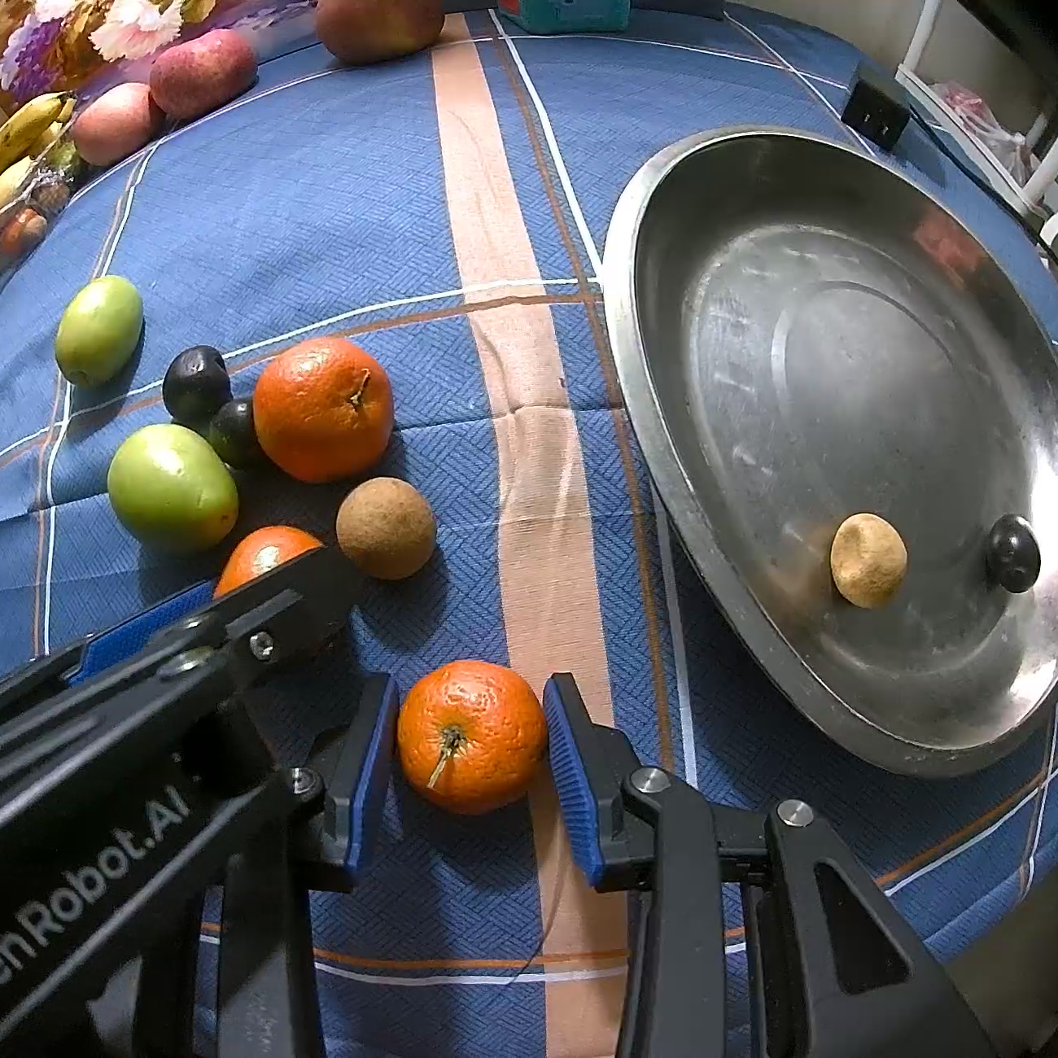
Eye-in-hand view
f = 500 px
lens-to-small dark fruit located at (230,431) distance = 0.13 meters
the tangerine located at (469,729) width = 0.03 meters
